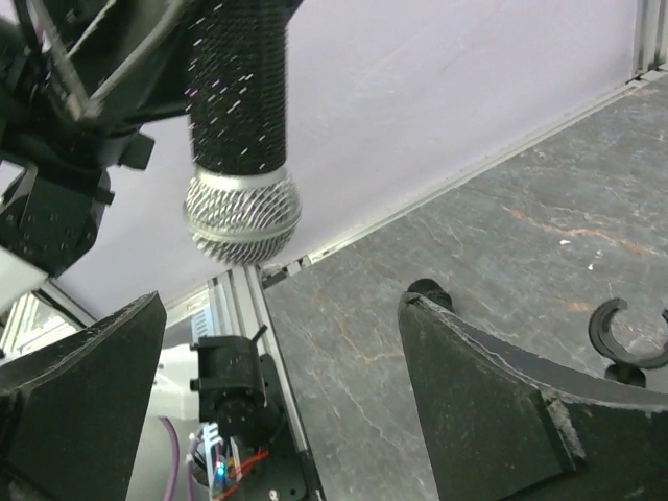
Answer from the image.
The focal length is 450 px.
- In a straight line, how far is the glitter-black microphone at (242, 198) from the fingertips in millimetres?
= 48
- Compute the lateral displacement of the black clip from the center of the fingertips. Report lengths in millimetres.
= 188 to the right
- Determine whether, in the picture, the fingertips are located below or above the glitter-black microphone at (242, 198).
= below
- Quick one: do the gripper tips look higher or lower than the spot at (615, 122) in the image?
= lower
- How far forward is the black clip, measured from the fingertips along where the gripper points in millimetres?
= 43
